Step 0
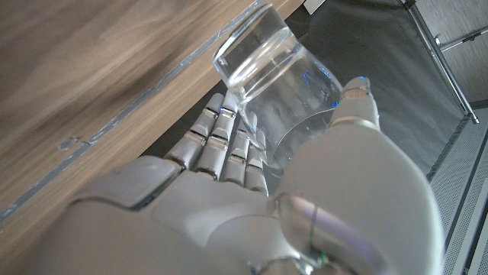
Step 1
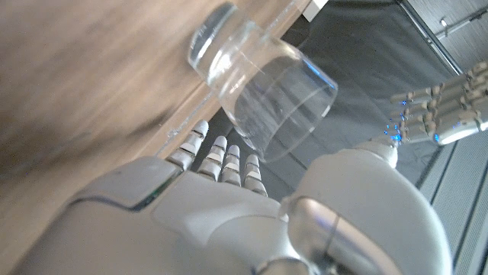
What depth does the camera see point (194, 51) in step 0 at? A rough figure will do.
0.20 meters.

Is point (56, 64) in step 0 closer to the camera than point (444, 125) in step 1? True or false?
True.

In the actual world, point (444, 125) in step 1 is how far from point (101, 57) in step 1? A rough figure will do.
0.36 meters.

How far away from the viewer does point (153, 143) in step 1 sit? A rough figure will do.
0.22 meters.

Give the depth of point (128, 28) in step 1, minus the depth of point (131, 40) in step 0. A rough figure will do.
-0.04 meters.

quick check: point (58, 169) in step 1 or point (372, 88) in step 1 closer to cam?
Point (58, 169) in step 1.

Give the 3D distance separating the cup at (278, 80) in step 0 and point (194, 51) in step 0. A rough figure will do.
0.13 meters.

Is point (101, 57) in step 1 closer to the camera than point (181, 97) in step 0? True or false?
True.

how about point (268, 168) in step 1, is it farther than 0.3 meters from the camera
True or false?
True.

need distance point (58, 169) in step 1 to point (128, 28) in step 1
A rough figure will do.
0.09 meters.

